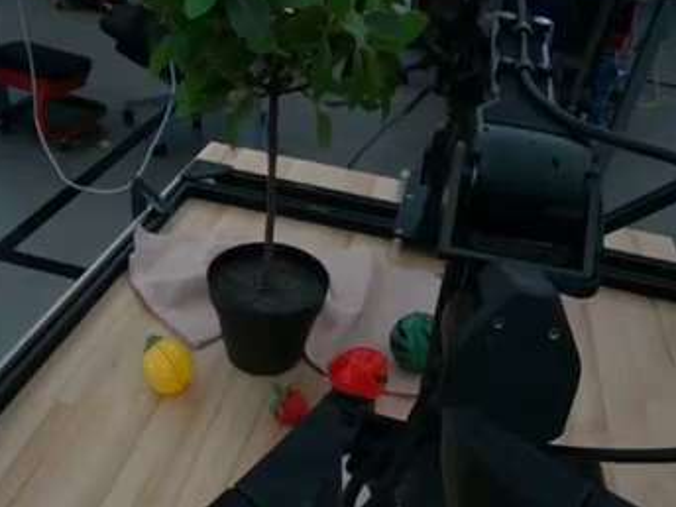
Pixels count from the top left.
How far across, left or right, is the potted plant near column 268, row 34 from the jaws in millimeters? Answer: left: 53 mm
With 500 mm more along my pointing direction, would I still be short of the potted plant near column 268, row 34? Answer: no
In the wrist camera, up or down from the end effector centerline, how far is the potted plant near column 268, row 34 in millimeters? Answer: up: 96 mm
